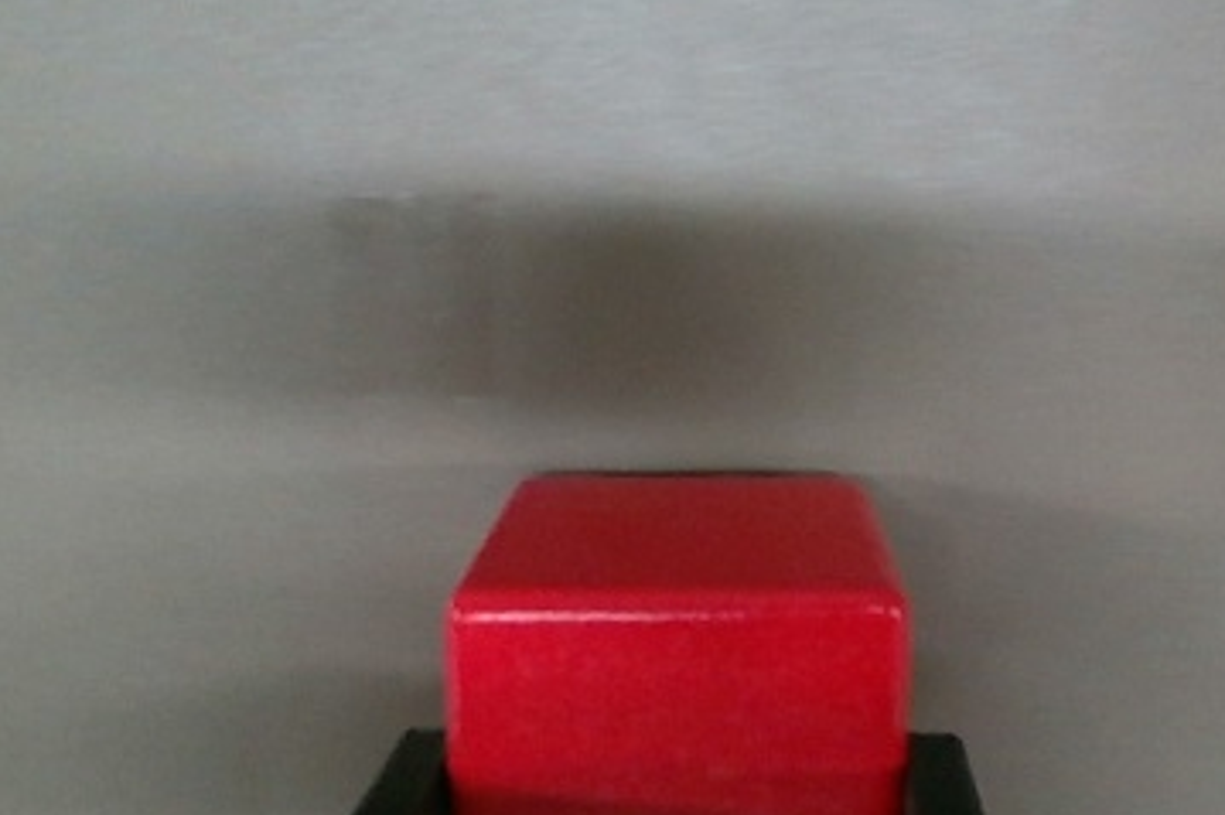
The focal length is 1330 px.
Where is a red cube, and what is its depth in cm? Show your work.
Position in the image: (677, 649)
Edges: (448, 743), (905, 743)
Size in pixels = 905 - 448 = 457 px
Physical size ~ 5.0 cm
Distance = focal length * physical size / size in pixels = 1330 * 5.0 / 457 = 14.6 cm
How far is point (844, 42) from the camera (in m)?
0.18
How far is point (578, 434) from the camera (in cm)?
18.7
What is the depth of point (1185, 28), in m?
0.18
